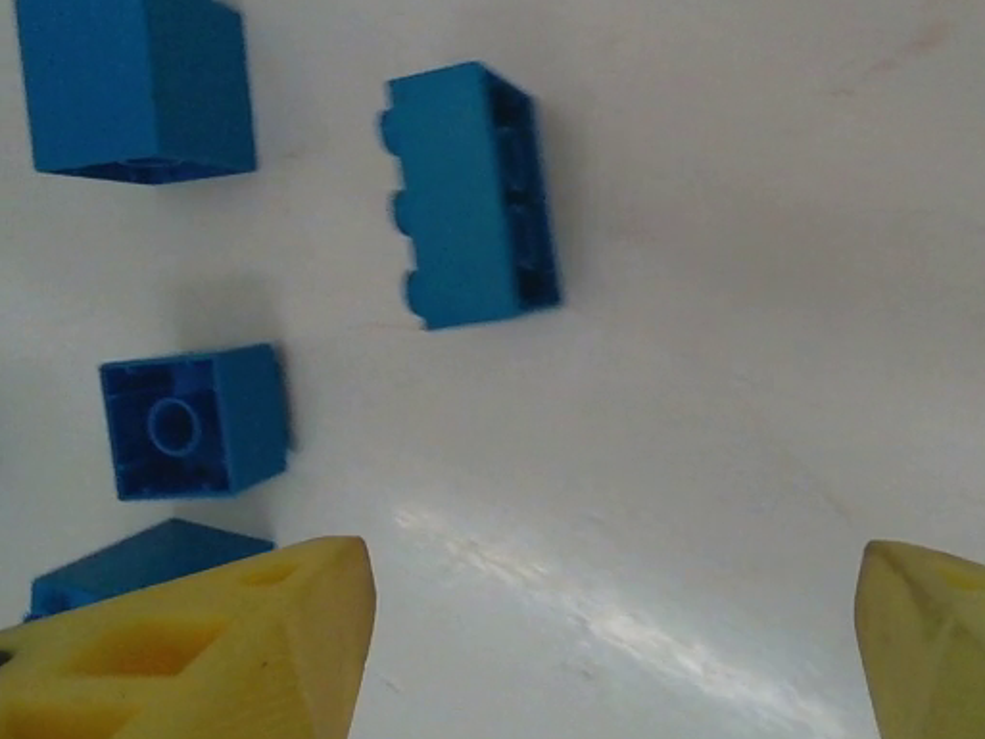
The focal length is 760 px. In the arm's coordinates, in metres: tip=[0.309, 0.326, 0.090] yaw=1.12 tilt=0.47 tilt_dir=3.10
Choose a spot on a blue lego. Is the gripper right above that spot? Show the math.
Blue lego: at (137, 85)
Where the gripper would land: (680, 449)
Offset right in the picture: about -0.107 m
Offset up in the picture: about 0.076 m
Picture right, in the arm's axes = (cos(yaw), sin(yaw)) = (cos(1.12), sin(1.12)) = (0.436, 0.900)
Picture up, in the arm's axes = (-sin(yaw), cos(yaw)) = (-0.900, 0.436)
Move = offset right * picture right + offset up * picture up = -0.107 * (0.436, 0.900) + 0.076 * (-0.900, 0.436) = (-0.115, -0.063) m
New position = tip + move = (0.309, 0.326) + (-0.115, -0.063) = (0.194, 0.263) m
Length of the move = sqrt((-0.115)^2 + (-0.063)^2) = 0.131 m
Lined up (within 0.02 m)? 0.131 >= 0.02, so no
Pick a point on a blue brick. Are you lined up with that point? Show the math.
Blue brick: at (196, 421)
Where the gripper would land: (680, 449)
Offset right in the picture: about -0.104 m
Offset up in the picture: about 0.005 m
Picture right, in the arm's axes = (cos(yaw), sin(yaw)) = (cos(1.12), sin(1.12)) = (0.436, 0.900)
Picture up, in the arm's axes = (-sin(yaw), cos(yaw)) = (-0.900, 0.436)
Move = offset right * picture right + offset up * picture up = -0.104 * (0.436, 0.900) + 0.005 * (-0.900, 0.436) = (-0.050, -0.091) m
New position = tip + move = (0.309, 0.326) + (-0.050, -0.091) = (0.259, 0.235) m
Length of the move = sqrt((-0.050)^2 + (-0.091)^2) = 0.104 m
Lined up (within 0.02 m)? 0.104 >= 0.02, so no
